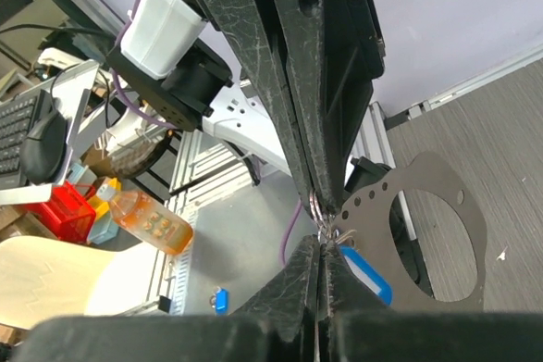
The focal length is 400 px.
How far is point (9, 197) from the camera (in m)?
0.538
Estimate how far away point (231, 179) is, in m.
0.922
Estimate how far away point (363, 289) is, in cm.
9.5
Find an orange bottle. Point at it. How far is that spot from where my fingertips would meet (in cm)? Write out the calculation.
Where the fingertips would meet: pixel (319, 248), depth ≈ 14.9 cm
Orange bottle: pixel (142, 217), depth ≈ 76.6 cm
Ahead = object depth − fingertip depth = 76.6 − 14.9 = 61.7 cm
Right of the fingertips ≈ -35.1 cm
Down from the fingertips ≈ 1.6 cm
Straight-line distance = √(ahead² + right² + down²) = √(61.7² + (-35.1)² + 1.6²) = 71.0 cm
